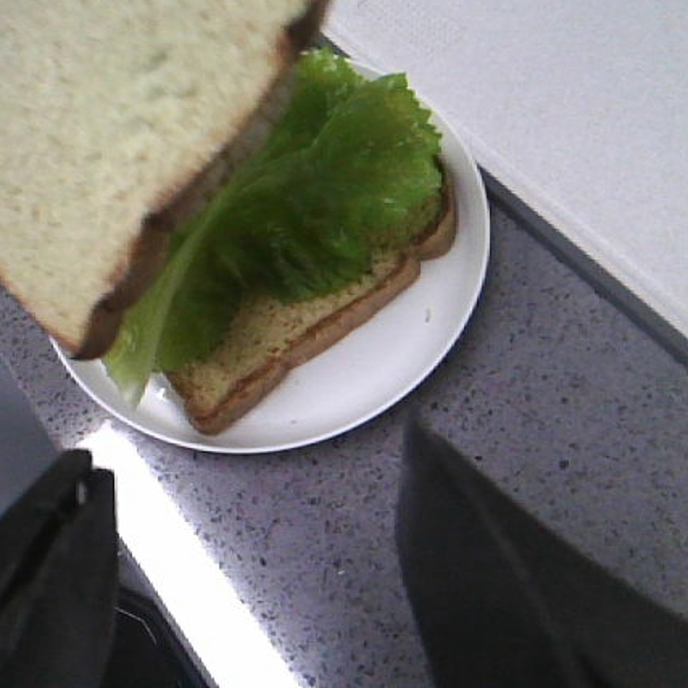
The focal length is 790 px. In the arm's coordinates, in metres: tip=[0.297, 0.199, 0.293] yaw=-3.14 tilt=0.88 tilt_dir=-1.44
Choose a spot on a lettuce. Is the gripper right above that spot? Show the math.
Lettuce: at (344, 181)
Where the gripper would land: (337, 632)
Error right in the picture ~ 0.016 m
Error up in the picture ~ 0.152 m
Picture right, in the arm's axes = (cos(yaw), sin(yaw)) = (cos(-3.14), sin(-3.14)) = (-1.000, -0.002)
Picture up, in the arm's axes = (-sin(yaw), cos(yaw)) = (0.002, -1.000)
Move = error right * picture right + error up * picture up = 0.016 * (-1.000, -0.002) + 0.152 * (0.002, -1.000) = (-0.016, -0.152) m
New position = tip + move = (0.297, 0.199) + (-0.016, -0.152) = (0.281, 0.047) m
Length of the move = sqrt((-0.016)**2 + (-0.152)**2) = 0.153 m
Lined up (within 0.02 m)? 0.153 >= 0.02, so no
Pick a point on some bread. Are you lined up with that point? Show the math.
Bread: at (65, 120)
Where the gripper would land: (337, 632)
Error right in the picture ~ -0.055 m
Error up in the picture ~ 0.112 m
Picture right, in the arm's axes = (cos(yaw), sin(yaw)) = (cos(-3.14), sin(-3.14)) = (-1.000, -0.002)
Picture up, in the arm's axes = (-sin(yaw), cos(yaw)) = (0.002, -1.000)
Move = error right * picture right + error up * picture up = -0.055 * (-1.000, -0.002) + 0.112 * (0.002, -1.000) = (0.055, -0.112) m
New position = tip + move = (0.297, 0.199) + (0.055, -0.112) = (0.352, 0.087) m
Length of the move = sqrt(0.055**2 + (-0.112)**2) = 0.125 m
Lined up (within 0.02 m)? 0.125 >= 0.02, so no
